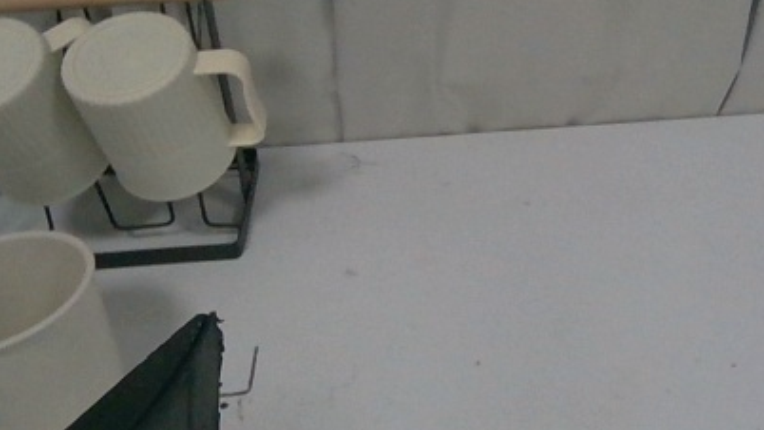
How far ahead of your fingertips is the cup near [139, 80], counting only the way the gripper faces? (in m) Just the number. 0.312
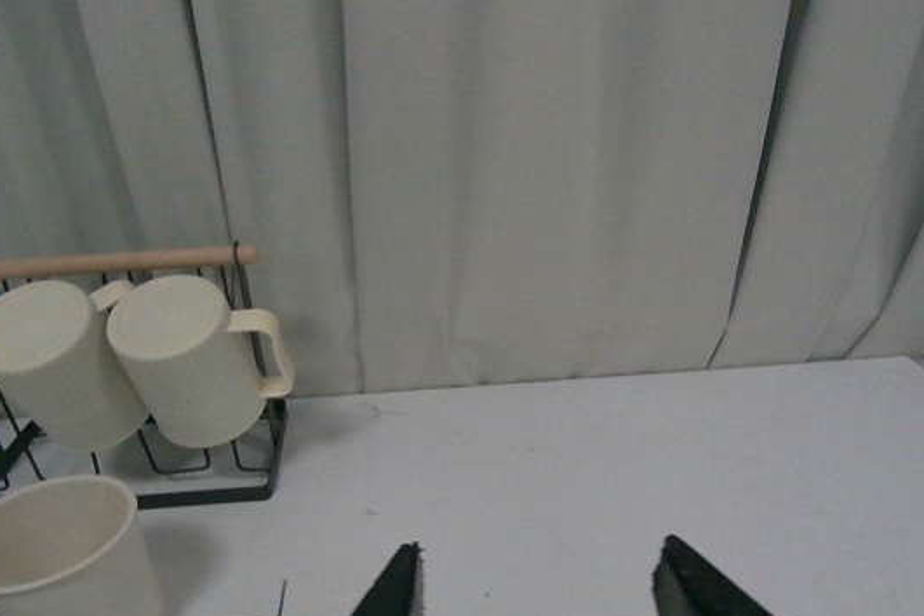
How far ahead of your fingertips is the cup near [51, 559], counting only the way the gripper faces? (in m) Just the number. 0.230
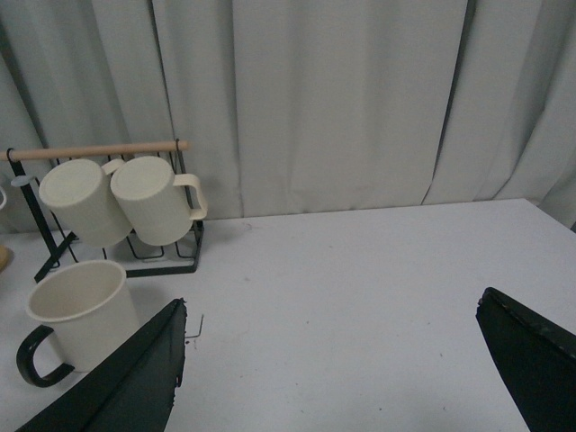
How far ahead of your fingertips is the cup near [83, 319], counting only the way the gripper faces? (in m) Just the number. 0.165
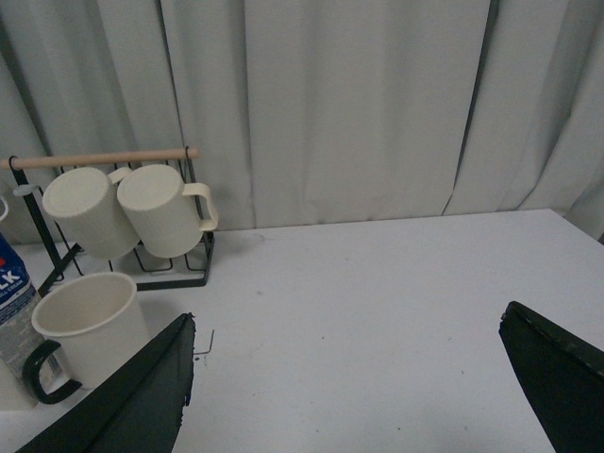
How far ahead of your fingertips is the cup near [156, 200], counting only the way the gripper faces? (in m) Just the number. 0.312
